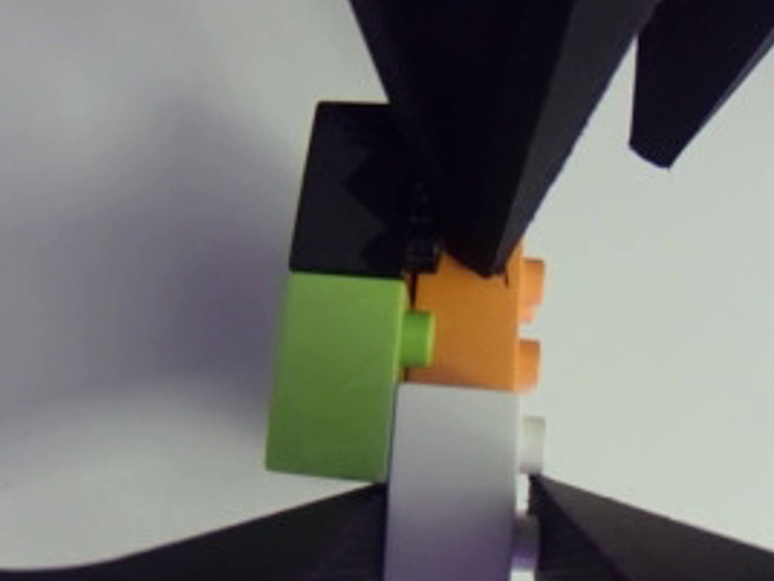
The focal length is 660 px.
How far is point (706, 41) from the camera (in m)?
0.130
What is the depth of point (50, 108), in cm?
15.5
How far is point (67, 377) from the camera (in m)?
0.142
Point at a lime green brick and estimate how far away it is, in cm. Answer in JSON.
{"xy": [353, 330], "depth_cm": 11.5}
